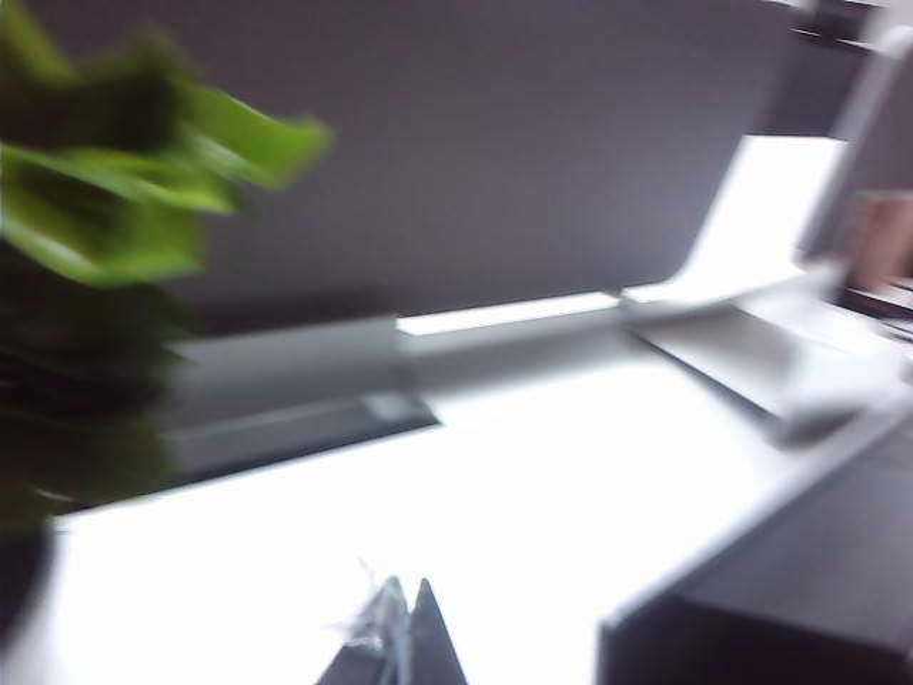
- Sideways, where's the plant compared to the fingertips?
- 0.078 m to the left
- Looking at the wrist camera feed, what's the up/down separation between the plant and the gripper's pointing line?
- 0.009 m up
- how far away is the plant from the camera in this shot
- 0.149 m
